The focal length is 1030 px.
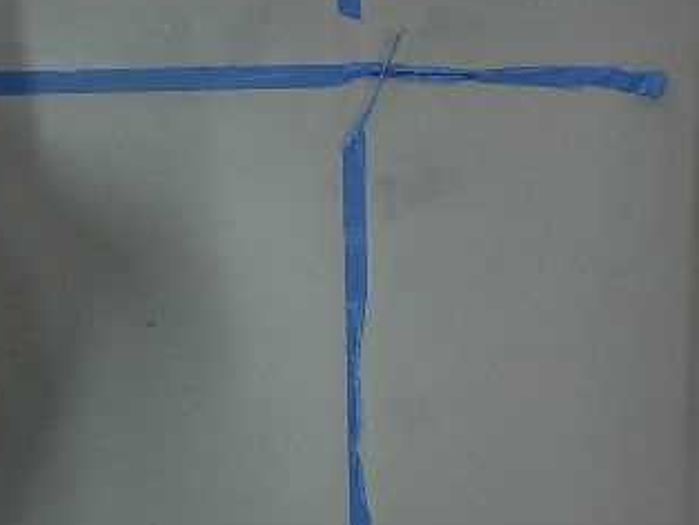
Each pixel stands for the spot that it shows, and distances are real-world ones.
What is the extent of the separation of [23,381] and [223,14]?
18.7 cm

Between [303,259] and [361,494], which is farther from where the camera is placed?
[361,494]

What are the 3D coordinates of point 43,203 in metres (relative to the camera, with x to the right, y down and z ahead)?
(-0.131, -0.026, 0.450)

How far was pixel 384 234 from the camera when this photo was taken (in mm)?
454

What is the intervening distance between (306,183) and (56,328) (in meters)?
0.128

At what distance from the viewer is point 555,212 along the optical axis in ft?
1.484

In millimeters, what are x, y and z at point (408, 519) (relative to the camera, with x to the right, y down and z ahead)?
(28, 121, 491)

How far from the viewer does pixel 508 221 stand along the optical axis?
1.486 feet

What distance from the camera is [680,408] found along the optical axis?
477mm

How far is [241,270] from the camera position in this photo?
0.458 m

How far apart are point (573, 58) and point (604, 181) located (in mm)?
56

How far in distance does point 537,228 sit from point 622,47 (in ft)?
0.281

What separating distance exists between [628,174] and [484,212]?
6.6 centimetres

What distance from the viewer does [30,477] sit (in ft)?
1.588

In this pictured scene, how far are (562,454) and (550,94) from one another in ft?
0.553

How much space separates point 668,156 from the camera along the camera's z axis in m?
0.445

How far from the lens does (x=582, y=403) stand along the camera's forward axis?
47.6 centimetres

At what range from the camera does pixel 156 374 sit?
471 mm

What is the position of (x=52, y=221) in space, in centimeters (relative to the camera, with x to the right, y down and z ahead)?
(-12.8, -1.8, 45.2)

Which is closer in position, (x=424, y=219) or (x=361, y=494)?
(x=424, y=219)
